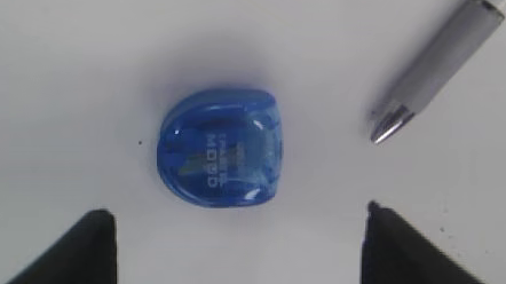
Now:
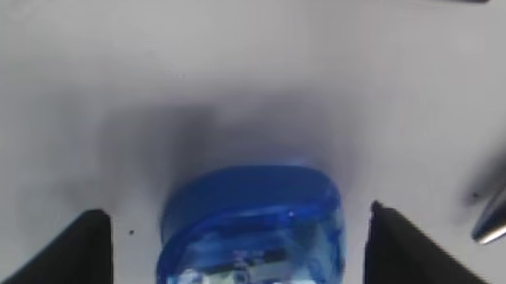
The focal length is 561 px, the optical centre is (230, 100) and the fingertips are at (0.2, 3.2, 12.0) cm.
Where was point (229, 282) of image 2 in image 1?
[204, 161]
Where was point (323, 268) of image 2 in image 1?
[267, 148]
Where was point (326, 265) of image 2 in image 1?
[269, 146]
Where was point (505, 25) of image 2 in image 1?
out of view
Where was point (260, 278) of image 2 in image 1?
[224, 155]
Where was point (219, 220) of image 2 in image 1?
[195, 114]
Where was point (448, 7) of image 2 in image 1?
out of view
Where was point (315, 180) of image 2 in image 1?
[260, 92]
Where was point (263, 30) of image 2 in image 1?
out of view
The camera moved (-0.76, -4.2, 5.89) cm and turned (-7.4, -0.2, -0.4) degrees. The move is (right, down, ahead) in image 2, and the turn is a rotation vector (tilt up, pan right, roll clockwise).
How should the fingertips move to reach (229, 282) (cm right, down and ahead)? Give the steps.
Match in image 1: (204, 161)
Lens distortion: small
With the camera's turn undone = (204, 161) rotated by (7.4, 0.2, 0.4) degrees = (206, 88)
Shift in y = 88 - 282 = -194 px
Pixels from centre = 88 - 100 = -12 px
Depth = (focal length * move down - pixels from centre * move ahead) / shift = (561 * (-4.2) - (-12) * 5.89) / (-194) = (-2356.2 - (-70.68)) / (-194) = -2285.52 / (-194) = 11.8 cm
Right of the camera = (x - centre x) * depth / focal length = (229 - 230) * 11.8 / 561 = 0.0 cm
Down from the camera = (y - centre y) * depth / focal length = (282 - 100) * 11.8 / 561 = 3.8 cm
From the fingertips = (right, down, depth) - fingertips = (0.0, 3.8, 11.8) - (0.2, 3.2, 12.0) = (-0.2, 0.6, -0.2) cm
Between the fingers? yes
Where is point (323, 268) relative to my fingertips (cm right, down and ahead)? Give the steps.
Match in image 1: (267, 148)
Lens distortion: small
With the camera's turn undone = (267, 148) rotated by (7.4, 0.2, 0.4) degrees = (269, 76)
Shift in y = 76 - 268 = -192 px
Pixels from centre = 76 - 100 = -24 px
Depth = (focal length * move down - pixels from centre * move ahead) / shift = (561 * (-4.2) - (-24) * 5.89) / (-192) = (-2356.2 - (-141.36)) / (-192) = -2214.84 / (-192) = 11.5 cm
Right of the camera = (x - centre x) * depth / focal length = (323 - 230) * 11.5 / 561 = 1.9 cm
Down from the camera = (y - centre y) * depth / focal length = (268 - 100) * 11.5 / 561 = 3.4 cm
From the fingertips = (right, down, depth) - fingertips = (1.9, 3.4, 11.5) - (0.2, 3.2, 12.0) = (1.7, 0.2, -0.5) cm
Between the fingers? yes
